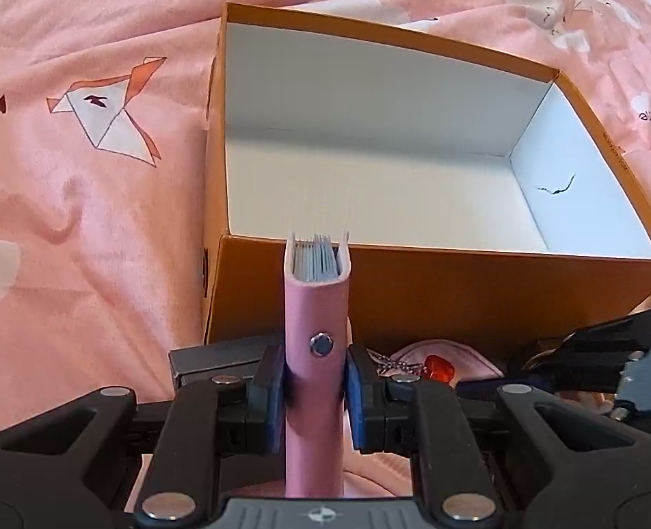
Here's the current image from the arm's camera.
Are the camera and point (37, 152) separated by more than 0.1 meters? Write 1 for yes and 0 for no.
Answer:
1
Are the camera and point (516, 61) separated by more than 0.3 meters? Write 1 for yes and 0 for no.
Answer:
1
Are the camera and point (509, 194) separated by more than 0.2 meters? Write 1 for yes and 0 for no.
Answer:
1
